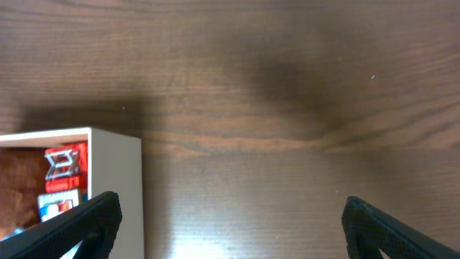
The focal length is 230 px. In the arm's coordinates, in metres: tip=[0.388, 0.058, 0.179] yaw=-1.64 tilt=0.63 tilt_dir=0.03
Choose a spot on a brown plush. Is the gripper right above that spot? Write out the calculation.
Brown plush: at (24, 165)
Going straight down, the gripper lands at: (240, 188)
Error right in the image ≈ -0.222 m
Error up in the image ≈ 0.024 m
Image right, in the arm's axes = (cos(yaw), sin(yaw)) = (cos(-1.64), sin(-1.64)) = (-0.069, -0.998)
Image up, in the arm's axes = (-sin(yaw), cos(yaw)) = (0.998, -0.069)
Move = error right × image right + error up × image up = -0.222 × (-0.069, -0.998) + 0.024 × (0.998, -0.069) = (0.039, 0.220) m
Goal = tip + move = (0.388, 0.058) + (0.039, 0.220) = (0.427, 0.278) m
Length of the move = √(0.039² + 0.220²) = 0.223 m
Lined up (within 0.02 m)? 0.223 ≥ 0.02, so no
